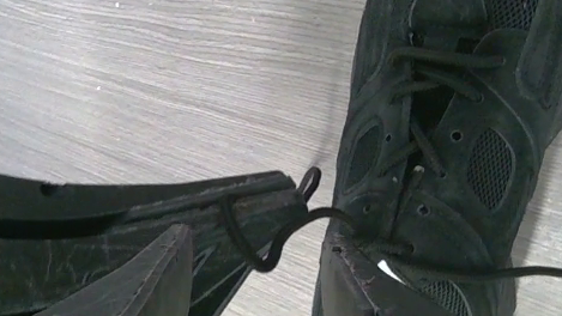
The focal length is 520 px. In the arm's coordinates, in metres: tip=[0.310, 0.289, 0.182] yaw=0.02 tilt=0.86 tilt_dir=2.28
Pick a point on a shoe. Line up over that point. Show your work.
Shoe: at (485, 16)
Where the gripper would land: (370, 181)
Offset right in the picture ≈ 0.033 m
Offset up in the picture ≈ 0.064 m
Picture right, in the arm's axes = (cos(yaw), sin(yaw)) = (cos(0.02), sin(0.02)) = (1.000, 0.020)
Picture up, in the arm's axes = (-sin(yaw), cos(yaw)) = (-0.020, 1.000)
Move = offset right * picture right + offset up * picture up = 0.033 * (1.000, 0.020) + 0.064 * (-0.020, 1.000) = (0.032, 0.065) m
Goal = tip + move = (0.310, 0.289) + (0.032, 0.065) = (0.342, 0.354) m
Distance to move = sqrt(0.032^2 + 0.065^2) = 0.072 m
Lined up already (within 0.02 m)? 0.072 >= 0.02, so no
